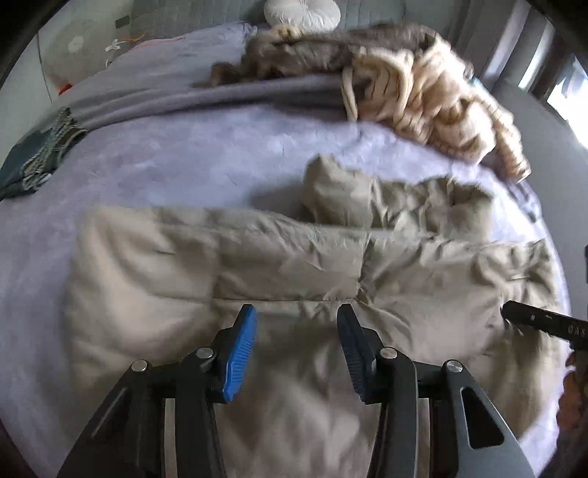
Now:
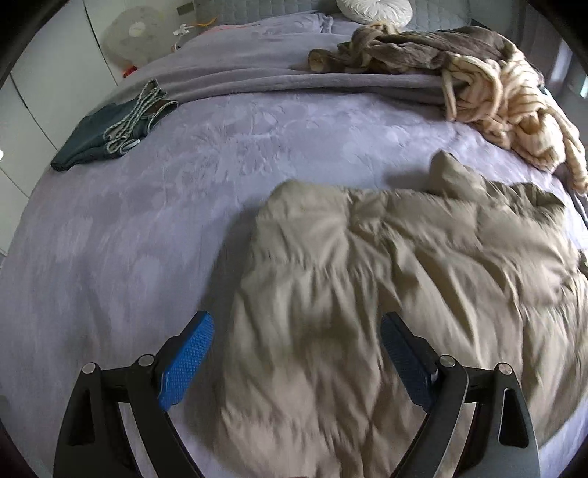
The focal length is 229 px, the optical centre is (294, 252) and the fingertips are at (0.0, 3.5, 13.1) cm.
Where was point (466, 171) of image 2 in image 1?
[347, 176]
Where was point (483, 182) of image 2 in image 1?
[375, 186]
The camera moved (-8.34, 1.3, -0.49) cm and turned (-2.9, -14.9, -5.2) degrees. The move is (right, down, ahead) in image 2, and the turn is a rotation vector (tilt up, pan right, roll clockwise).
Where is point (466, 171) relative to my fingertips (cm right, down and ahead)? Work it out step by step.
In image 1: (347, 176)
Lens distortion: too large to triangulate
Estimated depth ≈ 18.3 cm
Right of the camera ≈ 18.5 cm
Down from the camera ≈ -8.8 cm
From the fingertips = (right, down, depth) − fingertips = (18.5, -8.8, 18.3) − (0.0, 3.5, 13.1) = (18.5, -12.3, 5.2) cm
Between the fingers? no
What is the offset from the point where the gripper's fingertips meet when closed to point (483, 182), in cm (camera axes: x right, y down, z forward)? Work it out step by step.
In image 1: (375, 186)
Lens distortion: too large to triangulate
Estimated depth ≈ 18.5 cm
Right of the camera ≈ 21.5 cm
Down from the camera ≈ -8.0 cm
From the fingertips = (right, down, depth) − fingertips = (21.5, -8.0, 18.5) − (0.0, 3.5, 13.1) = (21.5, -11.5, 5.4) cm
Between the fingers? no
